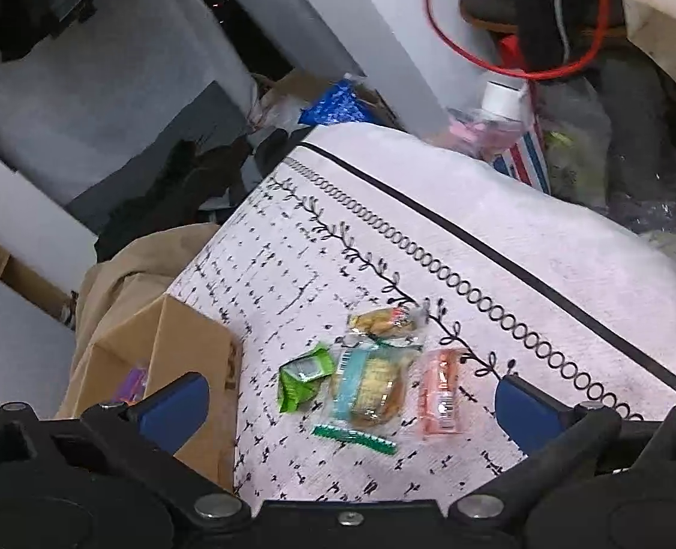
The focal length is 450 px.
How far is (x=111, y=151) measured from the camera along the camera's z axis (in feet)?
5.650

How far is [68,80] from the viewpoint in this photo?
1.489 meters

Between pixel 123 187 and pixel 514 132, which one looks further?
pixel 123 187

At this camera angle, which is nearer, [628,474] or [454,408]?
[628,474]

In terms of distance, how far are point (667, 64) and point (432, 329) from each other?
17.85 inches

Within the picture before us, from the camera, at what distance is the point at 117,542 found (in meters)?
0.045

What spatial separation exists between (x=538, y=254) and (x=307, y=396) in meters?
0.189

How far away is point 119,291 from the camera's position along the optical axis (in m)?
0.888

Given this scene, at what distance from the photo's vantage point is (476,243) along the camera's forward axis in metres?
0.301

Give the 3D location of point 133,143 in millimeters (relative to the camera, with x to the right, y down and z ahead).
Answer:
(-897, -568, 1755)

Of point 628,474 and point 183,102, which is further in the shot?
point 183,102

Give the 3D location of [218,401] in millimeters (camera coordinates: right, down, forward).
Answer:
(-100, 106, 354)

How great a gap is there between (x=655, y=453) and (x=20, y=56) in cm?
173.2

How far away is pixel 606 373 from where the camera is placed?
20.9 cm

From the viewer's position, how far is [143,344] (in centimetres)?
41.8

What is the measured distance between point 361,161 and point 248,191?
3.346 ft

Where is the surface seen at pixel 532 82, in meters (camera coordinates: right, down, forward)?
(0.312, -0.309, 0.626)

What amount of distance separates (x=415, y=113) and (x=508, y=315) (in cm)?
79.8

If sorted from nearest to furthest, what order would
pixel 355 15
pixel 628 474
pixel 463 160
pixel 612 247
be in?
pixel 628 474
pixel 612 247
pixel 463 160
pixel 355 15

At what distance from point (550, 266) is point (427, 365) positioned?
3.94 inches

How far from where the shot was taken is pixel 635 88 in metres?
0.529

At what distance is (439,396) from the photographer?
0.821 ft

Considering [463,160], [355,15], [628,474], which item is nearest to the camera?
[628,474]
